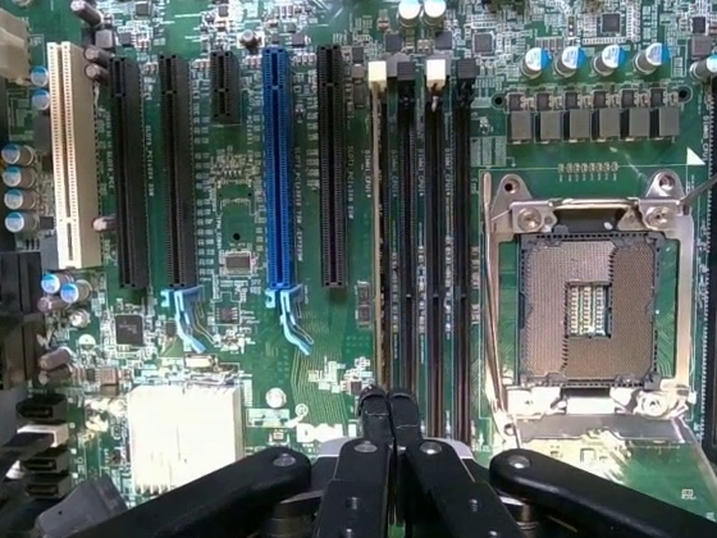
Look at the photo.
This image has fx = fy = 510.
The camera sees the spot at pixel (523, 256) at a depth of 0.192 m.
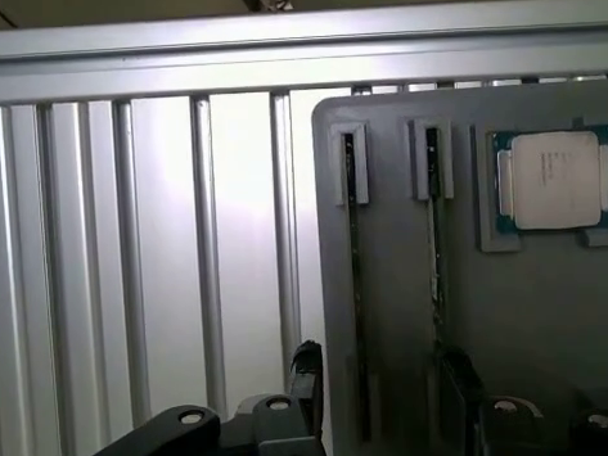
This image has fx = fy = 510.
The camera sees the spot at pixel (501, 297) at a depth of 0.232 m.
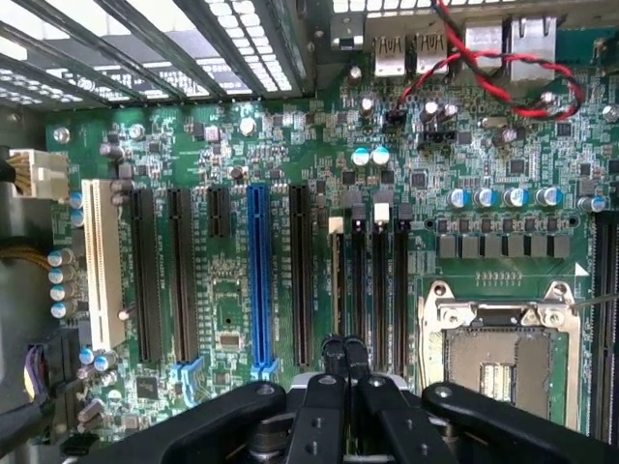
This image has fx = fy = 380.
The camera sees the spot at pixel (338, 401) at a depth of 0.094 m.
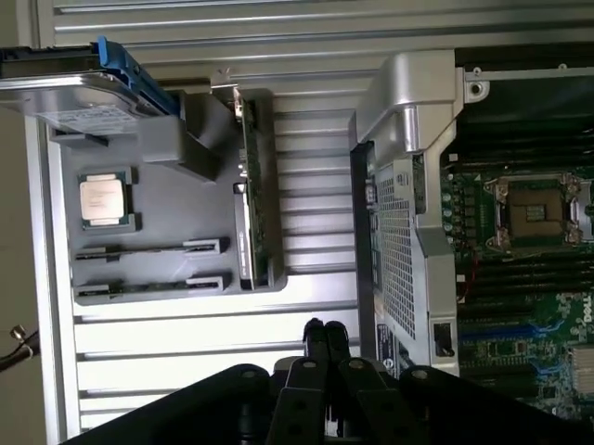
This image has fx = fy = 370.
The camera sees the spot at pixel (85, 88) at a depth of 0.229 m.
